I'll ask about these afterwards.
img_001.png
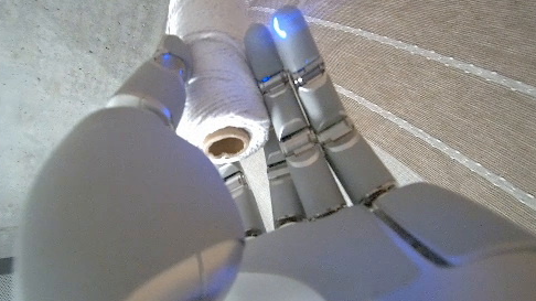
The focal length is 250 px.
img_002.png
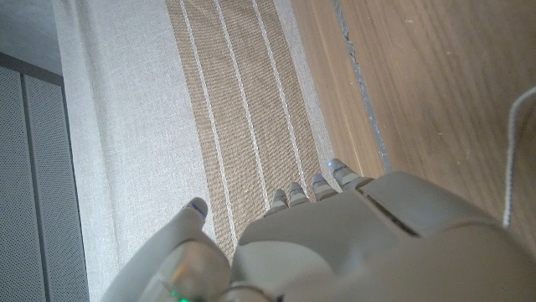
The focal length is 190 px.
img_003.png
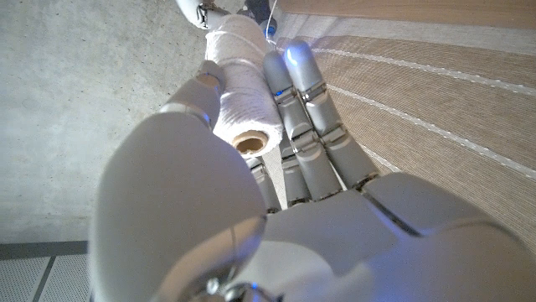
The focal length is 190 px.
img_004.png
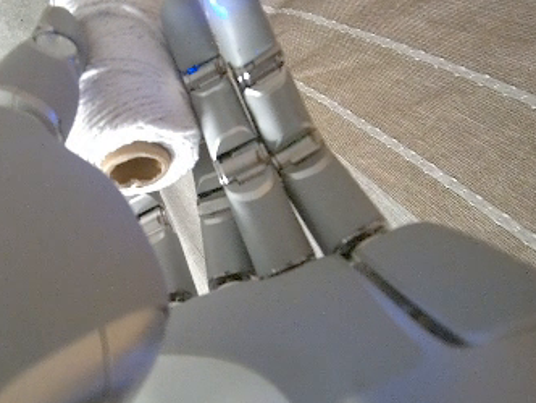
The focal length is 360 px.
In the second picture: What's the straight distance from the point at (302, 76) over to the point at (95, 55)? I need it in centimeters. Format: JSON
{"value_cm": 71.0}
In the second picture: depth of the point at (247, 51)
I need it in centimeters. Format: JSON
{"value_cm": 55.4}
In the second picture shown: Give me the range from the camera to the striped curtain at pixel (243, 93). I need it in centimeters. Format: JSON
{"value_cm": 54.7}
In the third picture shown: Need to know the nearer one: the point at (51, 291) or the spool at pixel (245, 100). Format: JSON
{"value": "spool at pixel (245, 100)"}
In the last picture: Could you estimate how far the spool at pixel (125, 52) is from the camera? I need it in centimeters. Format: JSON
{"value_cm": 11.0}
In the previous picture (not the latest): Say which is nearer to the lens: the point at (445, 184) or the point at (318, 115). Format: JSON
{"value": "point at (318, 115)"}
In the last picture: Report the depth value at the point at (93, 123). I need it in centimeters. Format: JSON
{"value_cm": 9.8}
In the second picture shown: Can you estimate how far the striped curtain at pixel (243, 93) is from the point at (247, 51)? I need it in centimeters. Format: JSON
{"value_cm": 11.5}
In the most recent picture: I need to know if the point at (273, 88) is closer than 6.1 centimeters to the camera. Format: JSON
{"value": false}
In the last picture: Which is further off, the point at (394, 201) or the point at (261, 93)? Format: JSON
{"value": "point at (394, 201)"}
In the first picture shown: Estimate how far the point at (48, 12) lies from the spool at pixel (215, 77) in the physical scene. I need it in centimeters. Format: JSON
{"value_cm": 96.0}
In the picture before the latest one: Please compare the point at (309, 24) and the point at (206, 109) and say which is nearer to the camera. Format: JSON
{"value": "point at (206, 109)"}
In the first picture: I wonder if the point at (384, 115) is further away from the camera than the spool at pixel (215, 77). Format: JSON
{"value": true}
